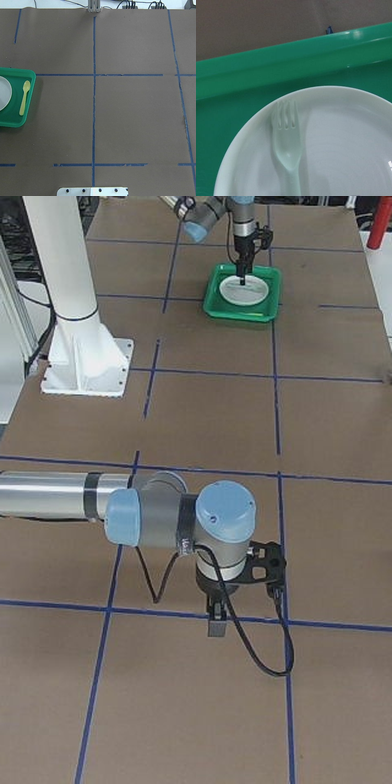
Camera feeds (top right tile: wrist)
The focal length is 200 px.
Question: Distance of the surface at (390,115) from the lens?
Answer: 7.1 in

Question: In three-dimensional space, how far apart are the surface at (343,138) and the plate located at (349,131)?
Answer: 0.3 in

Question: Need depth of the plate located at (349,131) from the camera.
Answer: 7.2 in

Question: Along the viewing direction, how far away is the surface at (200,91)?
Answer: 7.2 in

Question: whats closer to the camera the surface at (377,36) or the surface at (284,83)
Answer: the surface at (377,36)

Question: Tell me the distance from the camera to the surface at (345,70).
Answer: 7.8 in

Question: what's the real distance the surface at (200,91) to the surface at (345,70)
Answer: 5.4 in

